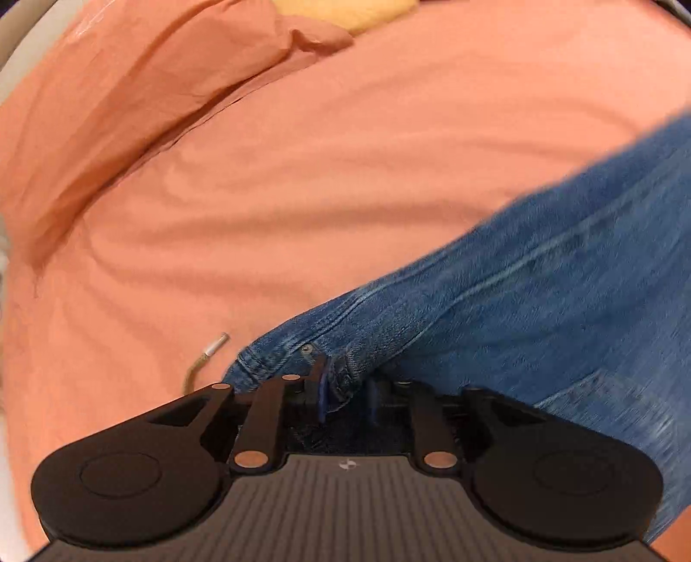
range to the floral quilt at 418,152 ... Floral quilt not found.
